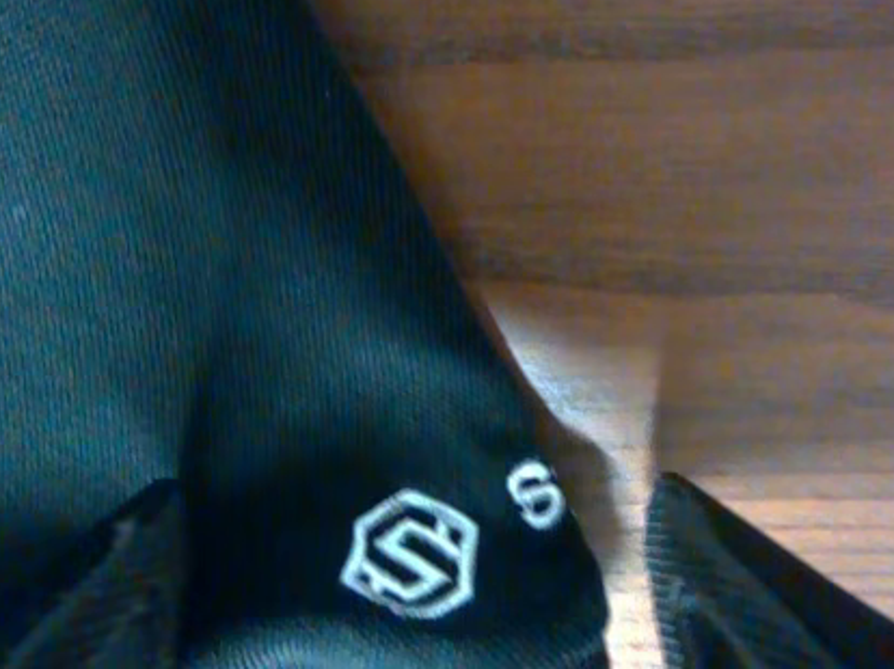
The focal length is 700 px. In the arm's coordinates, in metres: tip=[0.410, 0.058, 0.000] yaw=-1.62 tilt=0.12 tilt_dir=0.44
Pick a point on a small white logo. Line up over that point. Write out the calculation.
Small white logo: at (411, 560)
Spot straight below the gripper: (411, 529)
Error right in the image: about 0.000 m
Error up in the image: about -0.004 m
Image right, in the arm's axes = (cos(yaw), sin(yaw)) = (cos(-1.62), sin(-1.62)) = (-0.049, -0.999)
Image up, in the arm's axes = (-sin(yaw), cos(yaw)) = (0.999, -0.049)
Move = error right * image right + error up * image up = 0.000 * (-0.049, -0.999) + (-0.004) * (0.999, -0.049) = (-0.004, 0.000) m
Goal = tip + move = (0.410, 0.058) + (-0.004, 0.000) = (0.406, 0.058) m
Distance to move = sqrt((-0.004)^2 + 0.000^2) = 0.004 m
Lined up already (within 0.02 m)? 0.004 < 0.02, so yes
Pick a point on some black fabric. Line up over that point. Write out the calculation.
Black fabric: at (96, 288)
Spot straight below the gripper: (411, 529)
Error right in the image: about -0.043 m
Error up in the image: about 0.032 m
Image right, in the arm's axes = (cos(yaw), sin(yaw)) = (cos(-1.62), sin(-1.62)) = (-0.049, -0.999)
Image up, in the arm's axes = (-sin(yaw), cos(yaw)) = (0.999, -0.049)
Move = error right * image right + error up * image up = -0.043 * (-0.049, -0.999) + 0.032 * (0.999, -0.049) = (0.034, 0.041) m
Goal = tip + move = (0.410, 0.058) + (0.034, 0.041) = (0.444, 0.099) m
Distance to move = sqrt(0.034^2 + 0.041^2) = 0.053 m
Lined up already (within 0.02 m)? 0.053 >= 0.02, so no
